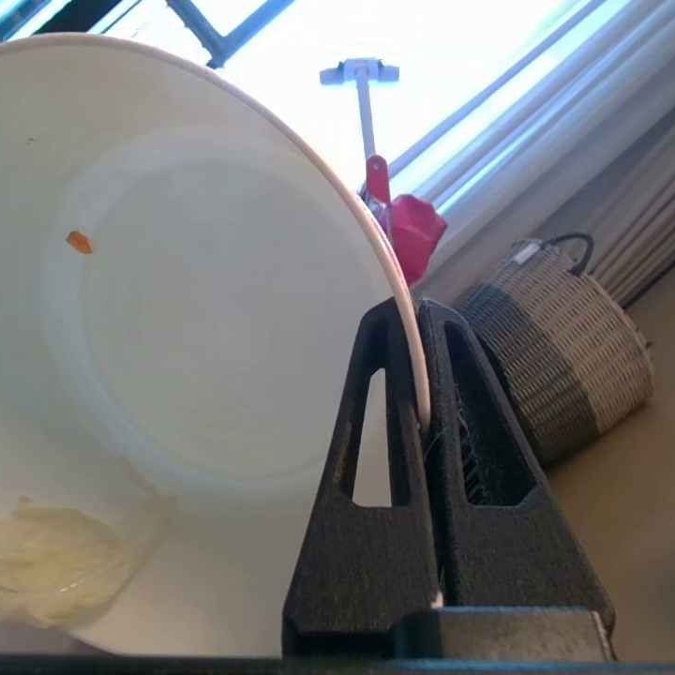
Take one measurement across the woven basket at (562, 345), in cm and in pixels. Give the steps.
Physical size: about 43.8 cm
Endpoints: (512, 250), (607, 428)
Apparent size = sqrt((607 - 512)^2 + (428 - 250)^2) = 202 px
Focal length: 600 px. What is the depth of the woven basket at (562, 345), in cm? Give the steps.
Distance = focal length * physical size / apparent size = 600 * 43.8 / 202 = 130.1 cm
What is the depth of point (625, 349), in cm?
122.0
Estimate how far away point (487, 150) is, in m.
1.611
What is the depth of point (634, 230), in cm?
156.7
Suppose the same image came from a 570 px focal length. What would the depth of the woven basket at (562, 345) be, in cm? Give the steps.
Distance = focal length * physical size / apparent size = 570 * 43.8 / 202 = 123.6 cm
